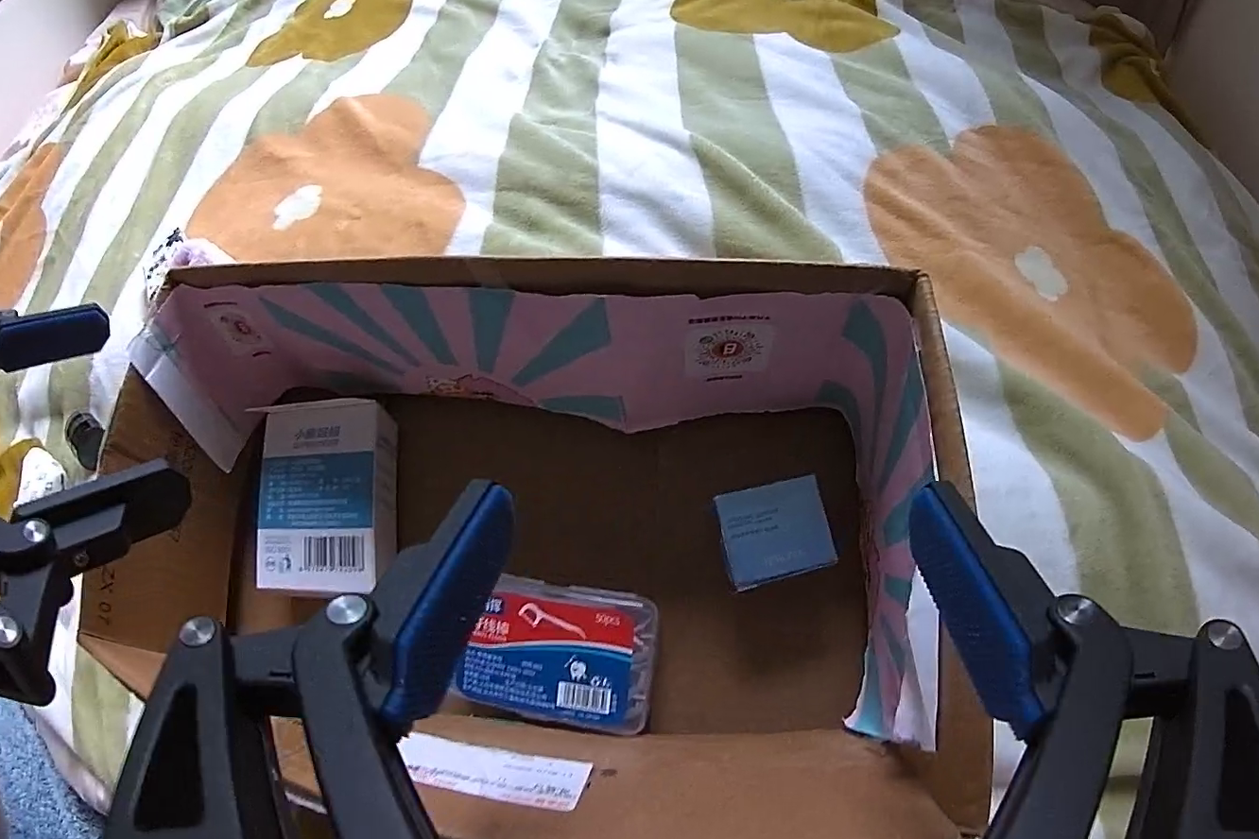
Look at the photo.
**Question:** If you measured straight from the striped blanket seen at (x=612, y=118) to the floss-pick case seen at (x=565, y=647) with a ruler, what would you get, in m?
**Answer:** 0.371

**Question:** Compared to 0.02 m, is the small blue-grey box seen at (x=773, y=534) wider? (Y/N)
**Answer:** Y

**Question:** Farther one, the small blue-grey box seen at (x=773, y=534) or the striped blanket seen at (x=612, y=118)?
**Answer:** striped blanket

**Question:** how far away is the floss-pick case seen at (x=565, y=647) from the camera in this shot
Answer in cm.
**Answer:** 18.1

